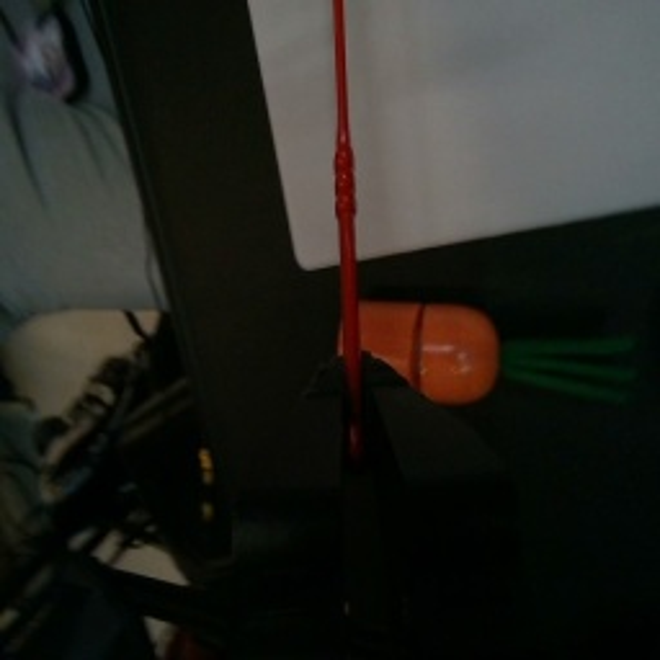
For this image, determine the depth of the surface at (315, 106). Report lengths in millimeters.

210

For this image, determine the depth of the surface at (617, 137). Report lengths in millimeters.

165

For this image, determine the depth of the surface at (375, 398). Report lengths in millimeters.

104

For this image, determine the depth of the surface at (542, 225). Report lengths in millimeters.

184

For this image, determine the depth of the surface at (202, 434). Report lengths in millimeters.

310

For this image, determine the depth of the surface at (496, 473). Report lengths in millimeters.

75

